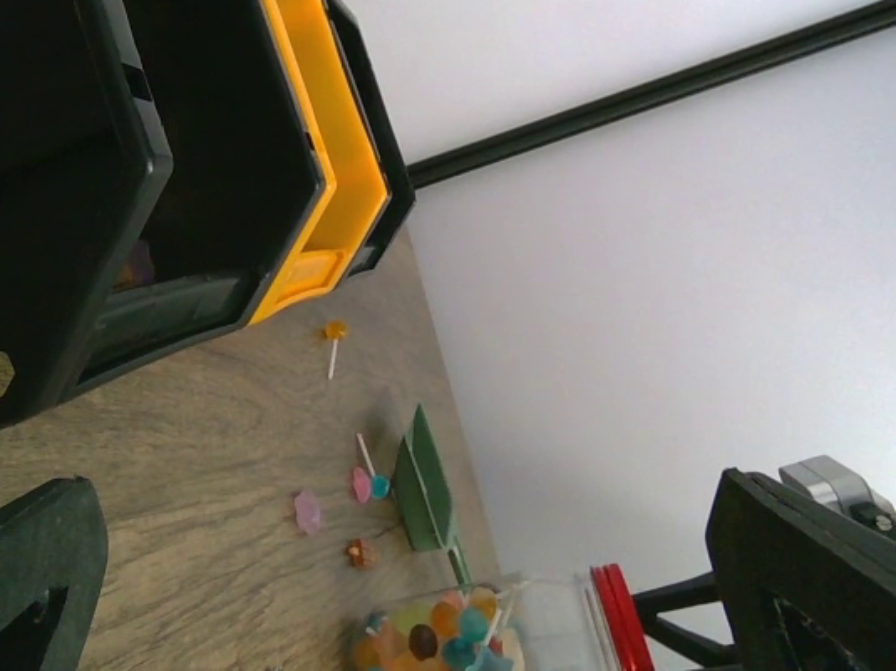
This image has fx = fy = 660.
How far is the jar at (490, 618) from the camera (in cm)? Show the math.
True size ≈ 12.8 cm
Edge pixels: (367, 618), (637, 618)
Size in pixels = 637 - 367 = 270 px
Distance = focal length × true size / size in pixels = 660 × 12.8 / 270 = 31.3 cm
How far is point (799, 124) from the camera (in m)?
0.85
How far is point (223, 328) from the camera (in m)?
0.22
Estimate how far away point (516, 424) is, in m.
0.85
